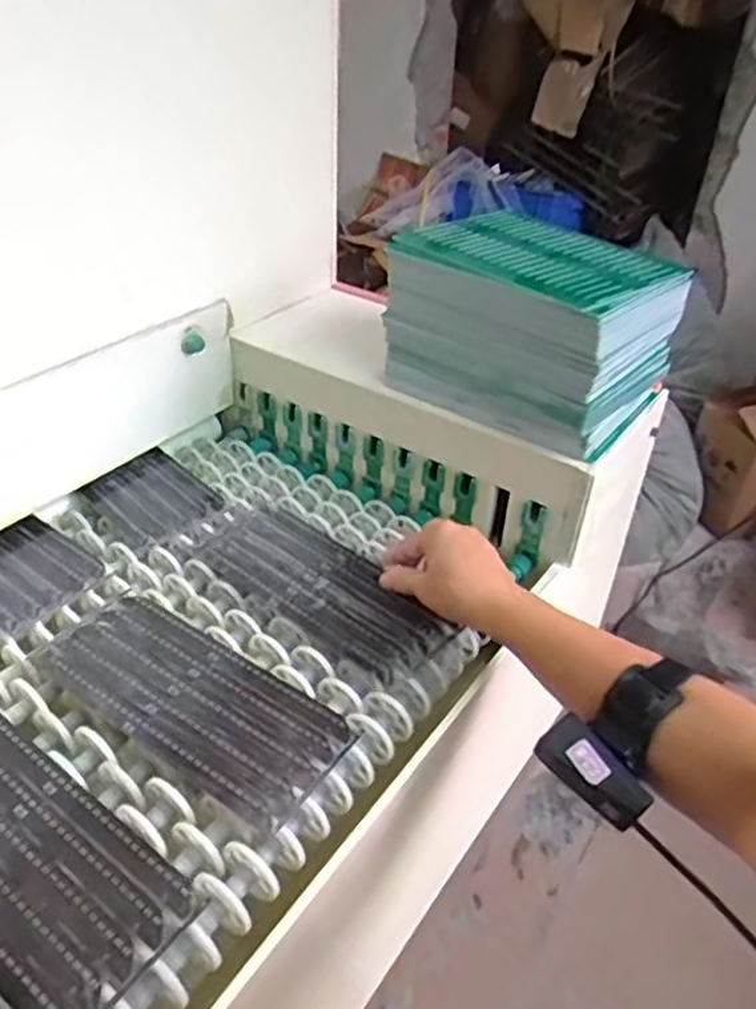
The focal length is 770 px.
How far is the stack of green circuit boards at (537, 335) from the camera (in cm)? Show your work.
Edge pixels: (388, 286), (668, 370)
Physical size ~ 26.4 cm
Size in the image = sqrt((668 - 388)**2 + (370 - 286)**2) = 292 px
Distance = focal length * physical size / size in the image = 770 * 26.4 / 292 = 69.6 cm
